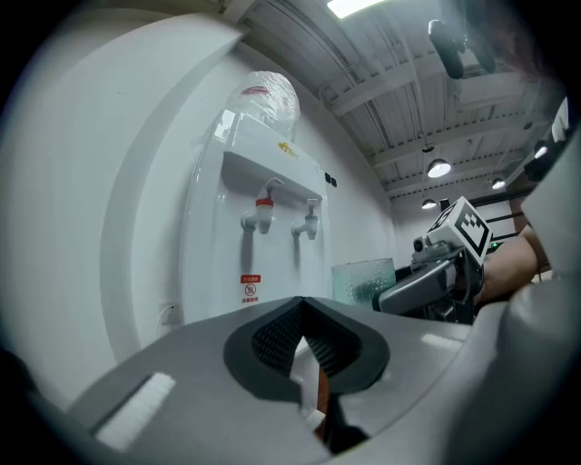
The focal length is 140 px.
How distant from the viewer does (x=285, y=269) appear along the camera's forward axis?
0.858 ft

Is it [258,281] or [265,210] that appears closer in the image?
[265,210]

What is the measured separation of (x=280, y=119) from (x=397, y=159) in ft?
13.203

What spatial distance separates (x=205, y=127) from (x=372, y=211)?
2.868 metres

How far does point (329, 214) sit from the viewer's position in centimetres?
127.2

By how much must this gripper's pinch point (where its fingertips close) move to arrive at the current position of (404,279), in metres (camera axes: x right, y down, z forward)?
(0.107, -0.004, 0.003)

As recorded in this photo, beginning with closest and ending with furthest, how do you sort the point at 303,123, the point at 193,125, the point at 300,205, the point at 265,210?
the point at 265,210 → the point at 300,205 → the point at 193,125 → the point at 303,123

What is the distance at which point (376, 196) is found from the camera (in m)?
3.021

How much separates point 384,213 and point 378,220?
1054mm

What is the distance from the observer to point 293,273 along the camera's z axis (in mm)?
275

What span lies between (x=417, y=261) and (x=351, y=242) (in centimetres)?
149.6

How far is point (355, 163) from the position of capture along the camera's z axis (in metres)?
2.220

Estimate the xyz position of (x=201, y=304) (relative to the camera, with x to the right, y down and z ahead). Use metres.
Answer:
(-0.104, 0.085, 0.129)

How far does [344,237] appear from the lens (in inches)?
56.51

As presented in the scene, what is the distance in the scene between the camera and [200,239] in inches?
5.55

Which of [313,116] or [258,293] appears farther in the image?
[313,116]

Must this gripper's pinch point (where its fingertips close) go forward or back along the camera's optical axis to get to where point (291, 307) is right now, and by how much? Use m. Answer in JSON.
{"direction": "back", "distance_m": 0.024}

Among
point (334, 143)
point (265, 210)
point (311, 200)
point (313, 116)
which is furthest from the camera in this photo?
point (334, 143)

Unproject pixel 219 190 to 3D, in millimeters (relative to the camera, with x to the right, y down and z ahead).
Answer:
(-110, -61, 186)

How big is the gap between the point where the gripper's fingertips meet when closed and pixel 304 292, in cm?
19.6

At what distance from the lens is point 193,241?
5.35 inches

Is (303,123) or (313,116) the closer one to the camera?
(303,123)

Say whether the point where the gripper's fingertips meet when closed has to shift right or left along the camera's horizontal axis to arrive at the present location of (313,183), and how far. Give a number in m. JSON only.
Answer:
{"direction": "right", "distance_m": 0.043}

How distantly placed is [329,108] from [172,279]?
2796mm

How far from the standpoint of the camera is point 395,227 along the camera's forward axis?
4.737 metres

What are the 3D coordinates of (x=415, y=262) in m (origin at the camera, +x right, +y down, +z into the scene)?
(0.189, 0.048, 0.167)

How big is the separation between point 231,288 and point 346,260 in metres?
1.423
